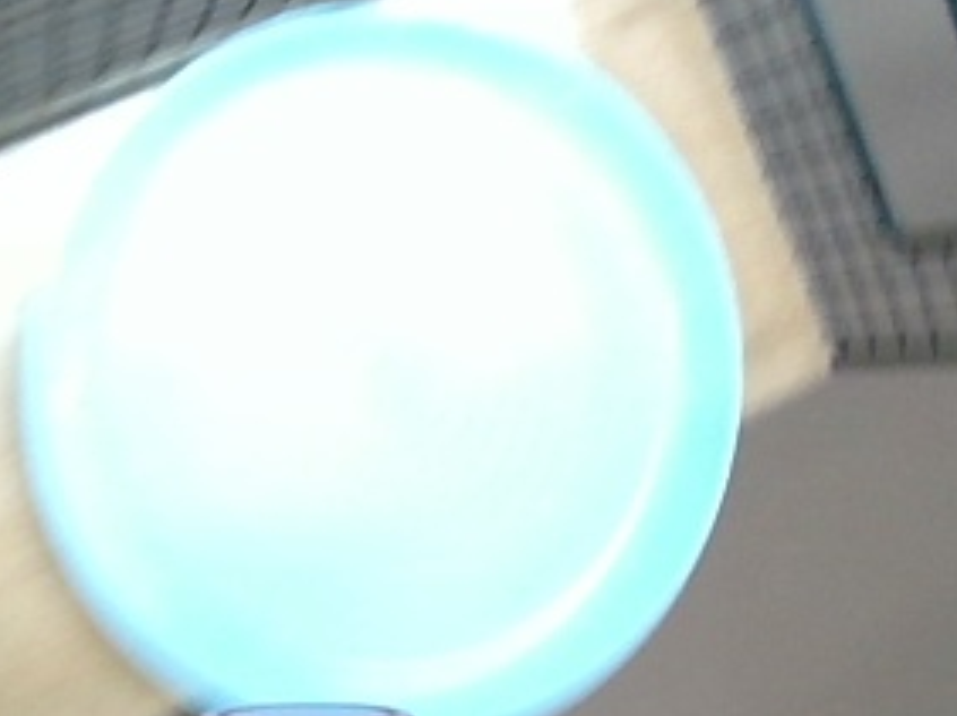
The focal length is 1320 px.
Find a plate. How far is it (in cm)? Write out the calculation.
Location: (385, 344)
Opposite edges: (39, 300), (731, 455)
Size in the image = √((731 - 39)² + (455 - 300)²) = 709 px
True size ≈ 18.4 cm
Depth = focal length × true size / size in the image = 1320 × 18.4 / 709 = 34.3 cm
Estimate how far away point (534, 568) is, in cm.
35.1
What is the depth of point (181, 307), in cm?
32.6
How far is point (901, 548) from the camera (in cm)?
58.9
